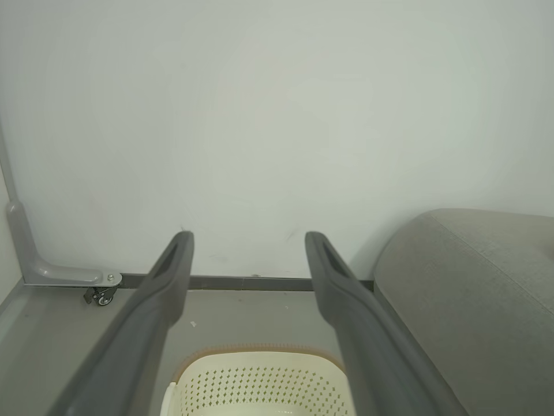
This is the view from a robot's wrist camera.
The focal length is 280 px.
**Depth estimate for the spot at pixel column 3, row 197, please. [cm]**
Maybe 46.1 centimeters.

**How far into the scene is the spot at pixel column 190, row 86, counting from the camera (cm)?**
Maybe 47.5 centimeters.

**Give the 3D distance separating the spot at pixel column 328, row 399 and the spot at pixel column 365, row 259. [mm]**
I get 394 millimeters.

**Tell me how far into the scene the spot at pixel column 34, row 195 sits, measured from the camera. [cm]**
Roughly 50.9 centimeters from the viewpoint.

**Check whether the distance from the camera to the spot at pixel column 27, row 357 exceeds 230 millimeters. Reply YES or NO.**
YES

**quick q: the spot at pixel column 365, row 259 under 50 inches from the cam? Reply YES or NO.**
YES

